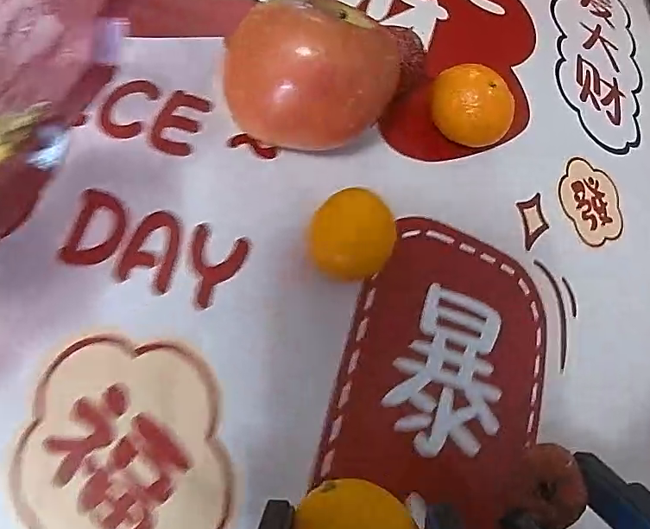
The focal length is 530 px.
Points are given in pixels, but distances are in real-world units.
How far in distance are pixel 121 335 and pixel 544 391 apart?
18.2 centimetres

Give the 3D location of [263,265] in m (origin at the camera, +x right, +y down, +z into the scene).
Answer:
(-0.024, 0.000, 0.205)

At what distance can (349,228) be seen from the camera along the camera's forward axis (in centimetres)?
19.2

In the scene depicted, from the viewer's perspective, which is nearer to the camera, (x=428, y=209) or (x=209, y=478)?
(x=209, y=478)

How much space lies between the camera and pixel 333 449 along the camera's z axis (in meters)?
0.189

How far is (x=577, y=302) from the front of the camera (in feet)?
0.808

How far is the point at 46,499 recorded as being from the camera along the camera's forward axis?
15.4 centimetres

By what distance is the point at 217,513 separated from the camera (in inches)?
6.66

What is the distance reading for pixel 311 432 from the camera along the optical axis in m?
0.189

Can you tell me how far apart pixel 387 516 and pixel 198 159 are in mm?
161

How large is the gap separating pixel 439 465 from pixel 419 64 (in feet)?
0.585

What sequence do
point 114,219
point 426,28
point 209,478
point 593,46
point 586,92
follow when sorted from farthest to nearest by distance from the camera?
point 593,46
point 586,92
point 426,28
point 114,219
point 209,478

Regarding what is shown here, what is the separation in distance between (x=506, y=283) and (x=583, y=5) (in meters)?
0.275

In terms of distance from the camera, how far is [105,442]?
0.547ft

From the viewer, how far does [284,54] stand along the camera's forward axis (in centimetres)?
18.3

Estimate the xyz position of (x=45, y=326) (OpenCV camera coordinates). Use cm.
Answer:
(-10.2, 1.8, 17.4)

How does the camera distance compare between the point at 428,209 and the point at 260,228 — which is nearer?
the point at 260,228

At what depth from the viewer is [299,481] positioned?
7.13 inches

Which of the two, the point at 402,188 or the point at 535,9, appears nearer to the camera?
the point at 402,188

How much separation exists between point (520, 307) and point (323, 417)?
0.107 metres

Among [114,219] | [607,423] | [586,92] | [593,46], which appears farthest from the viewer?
[593,46]

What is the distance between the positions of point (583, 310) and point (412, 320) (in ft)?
0.325

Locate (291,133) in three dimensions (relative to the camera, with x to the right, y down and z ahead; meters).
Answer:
(-0.013, -0.051, 0.201)
